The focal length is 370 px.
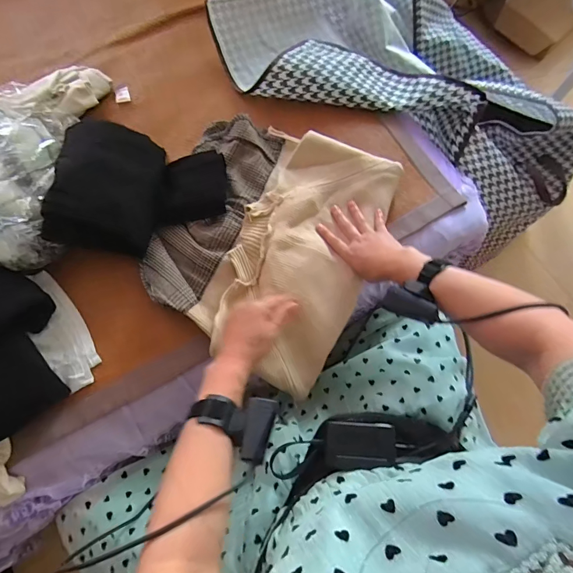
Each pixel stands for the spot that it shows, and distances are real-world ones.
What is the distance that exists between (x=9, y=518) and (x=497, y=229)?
1081 millimetres

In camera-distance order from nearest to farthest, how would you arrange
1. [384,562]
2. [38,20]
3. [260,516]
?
[384,562]
[260,516]
[38,20]

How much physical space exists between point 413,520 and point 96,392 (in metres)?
0.510

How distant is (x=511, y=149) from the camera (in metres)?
0.879

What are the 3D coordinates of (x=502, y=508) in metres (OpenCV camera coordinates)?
(0.135, 0.138, 0.234)

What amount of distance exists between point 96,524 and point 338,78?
844mm

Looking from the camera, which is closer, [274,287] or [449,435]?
[449,435]

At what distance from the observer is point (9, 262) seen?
1.850 feet

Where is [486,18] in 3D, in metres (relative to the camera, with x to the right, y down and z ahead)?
(0.722, -0.966, 1.352)

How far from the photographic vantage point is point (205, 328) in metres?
0.578

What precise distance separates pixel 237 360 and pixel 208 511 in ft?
0.530

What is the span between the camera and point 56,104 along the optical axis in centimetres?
66.6

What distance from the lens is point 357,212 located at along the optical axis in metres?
0.650

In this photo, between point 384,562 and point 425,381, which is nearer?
point 384,562

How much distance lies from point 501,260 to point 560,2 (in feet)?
2.735

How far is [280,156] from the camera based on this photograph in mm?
693

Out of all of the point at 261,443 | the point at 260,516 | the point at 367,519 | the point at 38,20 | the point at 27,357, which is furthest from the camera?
the point at 38,20

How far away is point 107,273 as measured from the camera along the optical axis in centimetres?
62.5

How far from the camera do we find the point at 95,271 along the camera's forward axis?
0.627 m

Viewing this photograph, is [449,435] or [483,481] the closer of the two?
[483,481]

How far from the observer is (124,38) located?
79.5 centimetres

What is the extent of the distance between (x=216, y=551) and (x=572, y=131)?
100.0 cm

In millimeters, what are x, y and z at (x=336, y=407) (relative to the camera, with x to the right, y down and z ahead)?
(83, 201, 620)
